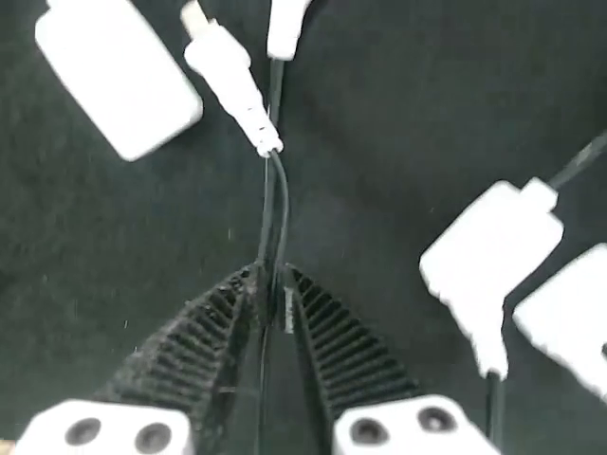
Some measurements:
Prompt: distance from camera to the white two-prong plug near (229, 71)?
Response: Estimated at 14.1 centimetres.

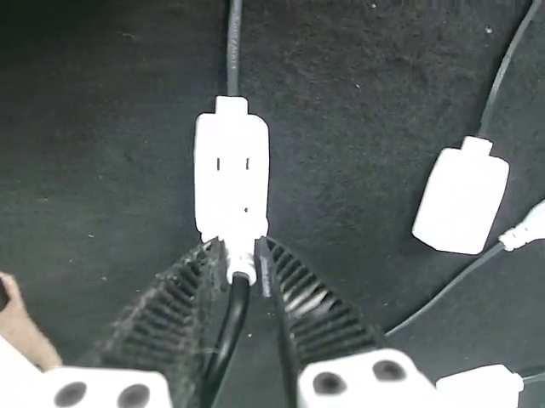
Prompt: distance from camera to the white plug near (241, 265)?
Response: Estimated at 13.1 centimetres.

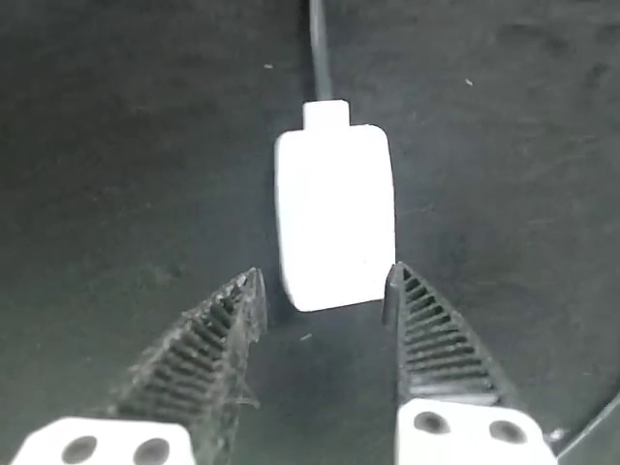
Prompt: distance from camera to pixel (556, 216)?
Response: Estimated at 15.4 centimetres.

